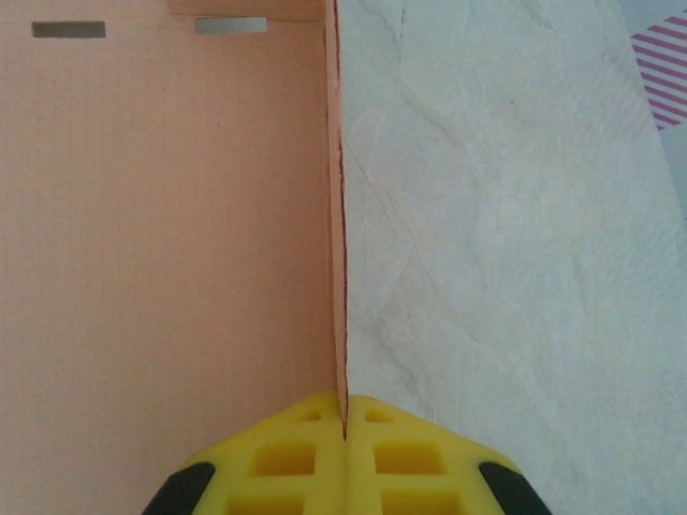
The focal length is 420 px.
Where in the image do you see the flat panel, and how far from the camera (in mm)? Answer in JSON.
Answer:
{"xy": [161, 215], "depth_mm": 134}

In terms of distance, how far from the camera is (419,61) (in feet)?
0.703

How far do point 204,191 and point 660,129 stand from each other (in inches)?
16.73

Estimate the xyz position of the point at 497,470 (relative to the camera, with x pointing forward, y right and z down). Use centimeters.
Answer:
(6.1, 2.3, 3.1)

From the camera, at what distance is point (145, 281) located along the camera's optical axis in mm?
131

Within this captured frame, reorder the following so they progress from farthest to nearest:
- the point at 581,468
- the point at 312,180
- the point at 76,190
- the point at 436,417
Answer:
the point at 581,468
the point at 436,417
the point at 312,180
the point at 76,190

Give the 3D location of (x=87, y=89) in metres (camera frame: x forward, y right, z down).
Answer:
(0.128, -0.077, -0.052)

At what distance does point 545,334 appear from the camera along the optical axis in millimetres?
248

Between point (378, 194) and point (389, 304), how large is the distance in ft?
0.163

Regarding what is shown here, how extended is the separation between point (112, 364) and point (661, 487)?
1.227 feet

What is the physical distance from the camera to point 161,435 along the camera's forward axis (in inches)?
5.11

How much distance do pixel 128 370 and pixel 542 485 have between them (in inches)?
8.91

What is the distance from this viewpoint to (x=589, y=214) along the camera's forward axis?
28.7 cm

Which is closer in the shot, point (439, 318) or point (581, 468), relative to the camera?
point (439, 318)

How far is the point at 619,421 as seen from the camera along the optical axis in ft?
0.925

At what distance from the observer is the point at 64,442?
0.118 m

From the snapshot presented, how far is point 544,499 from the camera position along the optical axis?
23.2cm

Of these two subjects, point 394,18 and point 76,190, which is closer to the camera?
point 76,190
